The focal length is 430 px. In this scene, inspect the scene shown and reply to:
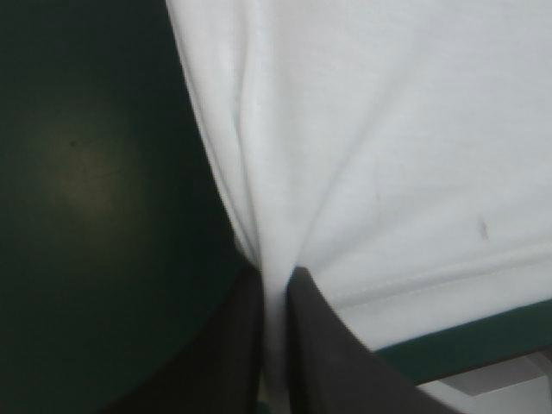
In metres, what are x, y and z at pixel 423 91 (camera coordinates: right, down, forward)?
(0.062, -0.039, 0.176)

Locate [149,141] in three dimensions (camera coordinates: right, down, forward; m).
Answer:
(-0.051, -0.019, 0.177)

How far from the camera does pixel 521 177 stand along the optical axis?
0.19 m

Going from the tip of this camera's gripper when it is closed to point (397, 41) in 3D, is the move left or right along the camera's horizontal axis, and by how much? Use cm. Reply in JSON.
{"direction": "right", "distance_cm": 4.8}

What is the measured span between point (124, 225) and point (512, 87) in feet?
0.57

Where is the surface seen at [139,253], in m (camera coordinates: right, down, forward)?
(-0.058, 0.030, 0.187)

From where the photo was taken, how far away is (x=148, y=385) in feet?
0.21

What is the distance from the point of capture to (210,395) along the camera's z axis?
62 mm

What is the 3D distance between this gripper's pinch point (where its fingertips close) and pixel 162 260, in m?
0.09

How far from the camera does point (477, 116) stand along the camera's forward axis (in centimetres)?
18.2

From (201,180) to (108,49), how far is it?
63 millimetres

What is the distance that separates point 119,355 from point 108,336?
1.1cm

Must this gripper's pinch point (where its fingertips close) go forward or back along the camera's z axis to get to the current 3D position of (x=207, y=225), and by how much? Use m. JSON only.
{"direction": "forward", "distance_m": 0.066}

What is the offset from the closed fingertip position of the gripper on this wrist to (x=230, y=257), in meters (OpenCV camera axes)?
(-0.020, 0.000, 0.069)

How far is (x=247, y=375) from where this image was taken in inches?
2.79

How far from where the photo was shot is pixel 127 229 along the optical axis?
185 millimetres

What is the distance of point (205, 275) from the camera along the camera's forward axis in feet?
0.63

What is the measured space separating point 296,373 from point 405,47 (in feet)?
0.45

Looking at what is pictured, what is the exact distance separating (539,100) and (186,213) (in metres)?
0.16

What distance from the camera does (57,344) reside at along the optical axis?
0.20 metres

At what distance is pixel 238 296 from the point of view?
0.10 m

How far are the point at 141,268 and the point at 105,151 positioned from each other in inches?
2.10
